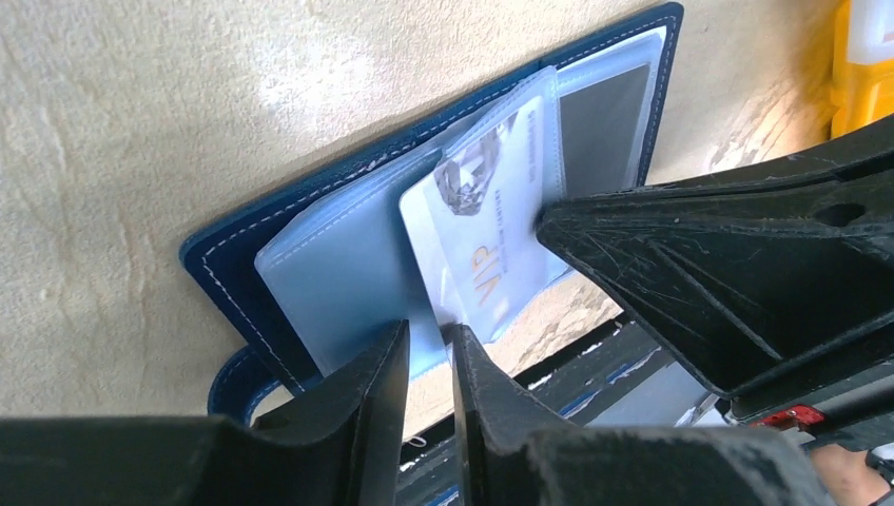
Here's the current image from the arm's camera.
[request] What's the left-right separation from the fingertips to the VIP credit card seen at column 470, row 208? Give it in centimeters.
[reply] Maybe 1.3 cm to the right.
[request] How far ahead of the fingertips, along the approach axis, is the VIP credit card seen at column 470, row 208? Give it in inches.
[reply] 0.6 in.
